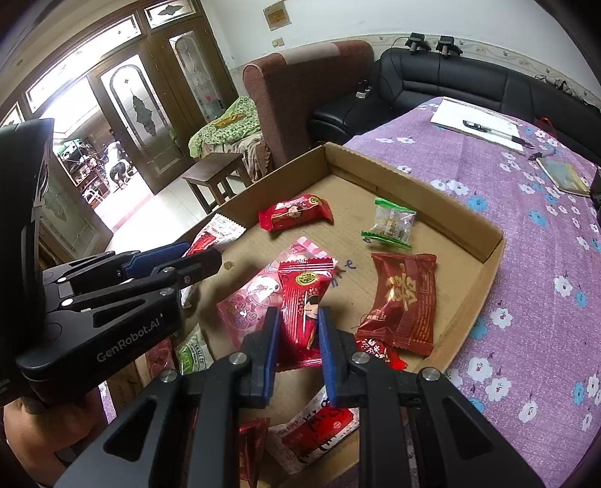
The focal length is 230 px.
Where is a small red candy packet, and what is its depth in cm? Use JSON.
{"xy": [307, 207], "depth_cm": 20.1}
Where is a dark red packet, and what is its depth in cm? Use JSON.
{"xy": [399, 319], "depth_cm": 12.5}
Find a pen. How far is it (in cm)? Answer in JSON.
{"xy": [472, 126], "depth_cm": 28.2}
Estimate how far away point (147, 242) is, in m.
1.77
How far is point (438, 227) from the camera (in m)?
0.17
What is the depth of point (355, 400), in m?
0.06
